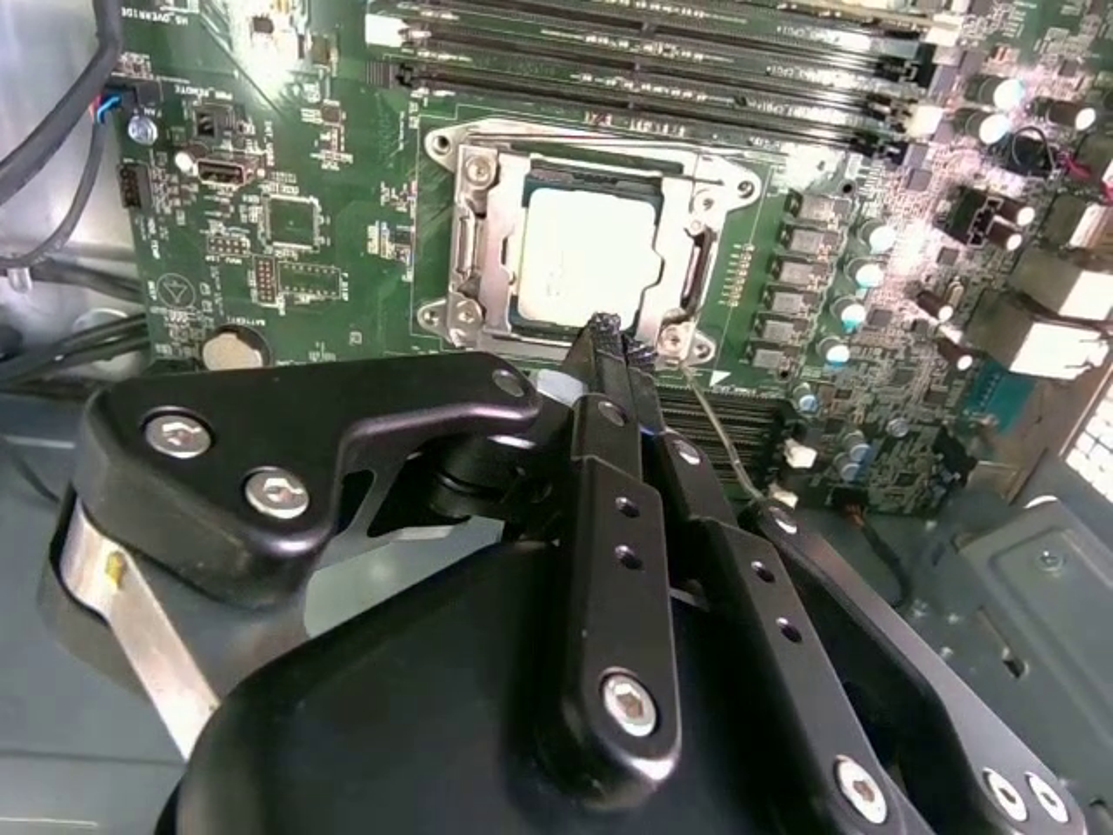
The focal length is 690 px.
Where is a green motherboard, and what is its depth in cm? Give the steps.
Position in the image: (331, 155)
Edges: (138, 256), (1021, 256)
Size in pixels = 1021 - 138 = 883 px
True size ~ 28.9 cm
Depth = focal length * true size / size in pixels = 690 * 28.9 / 883 = 22.6 cm
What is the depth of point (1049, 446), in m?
0.227
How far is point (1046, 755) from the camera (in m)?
0.183
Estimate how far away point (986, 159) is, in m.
0.209
